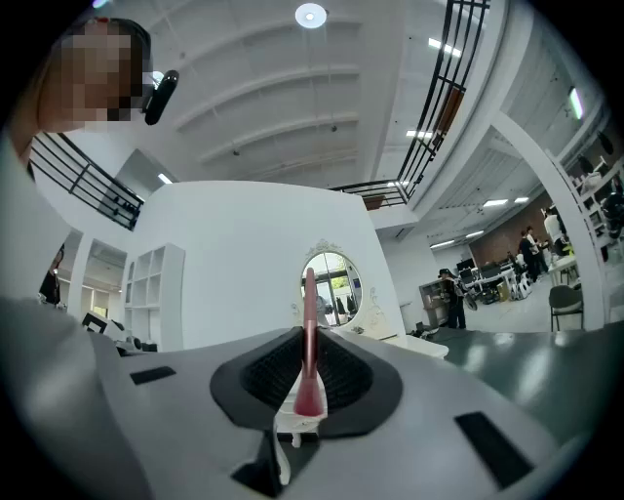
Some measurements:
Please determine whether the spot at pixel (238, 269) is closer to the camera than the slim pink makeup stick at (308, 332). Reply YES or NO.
NO.
